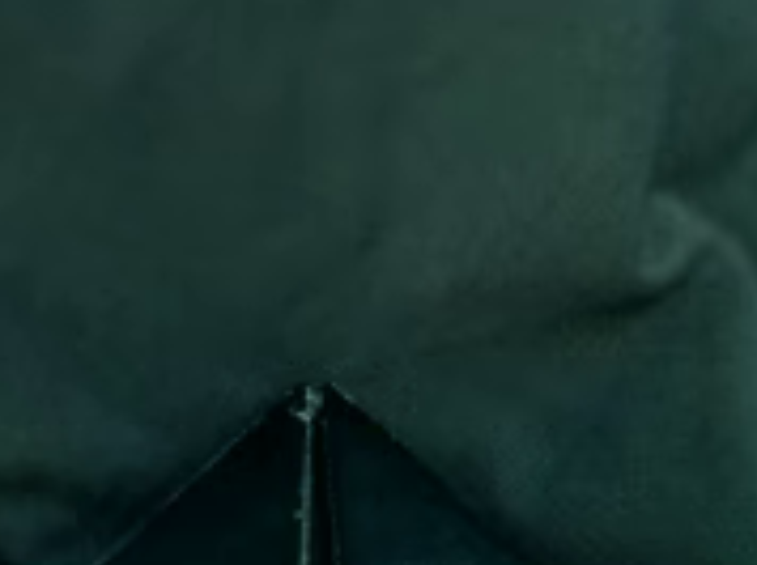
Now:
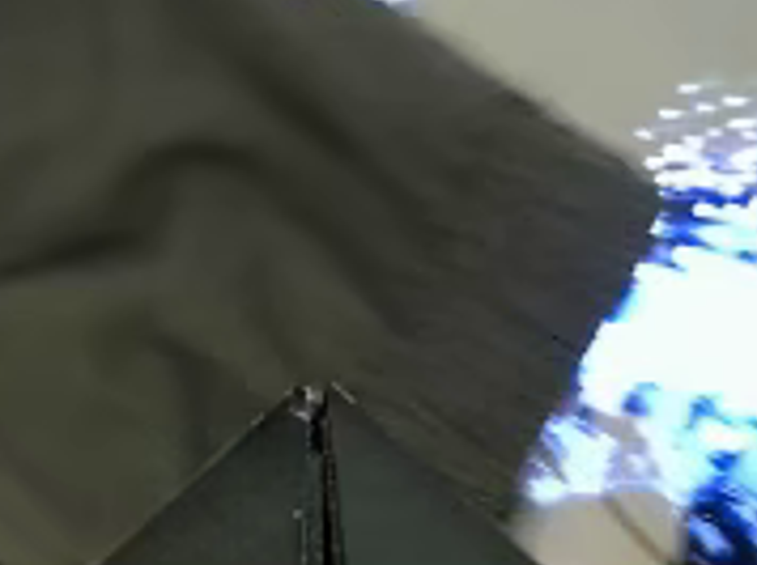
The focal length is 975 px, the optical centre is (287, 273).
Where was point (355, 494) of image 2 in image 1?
on the gripper
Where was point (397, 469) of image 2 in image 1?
on the gripper
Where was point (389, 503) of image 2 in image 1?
on the gripper
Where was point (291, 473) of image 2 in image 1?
on the gripper
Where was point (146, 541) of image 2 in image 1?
on the gripper
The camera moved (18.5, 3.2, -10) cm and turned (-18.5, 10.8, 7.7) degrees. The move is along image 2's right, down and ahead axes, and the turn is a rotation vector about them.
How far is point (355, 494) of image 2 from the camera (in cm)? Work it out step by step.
Same point in image 1: it moves with the camera, so can't triangulate
Estimated depth ≈ 14.7 cm
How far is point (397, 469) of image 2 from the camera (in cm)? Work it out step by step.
Same point in image 1: it moves with the camera, so can't triangulate
Estimated depth ≈ 15.6 cm
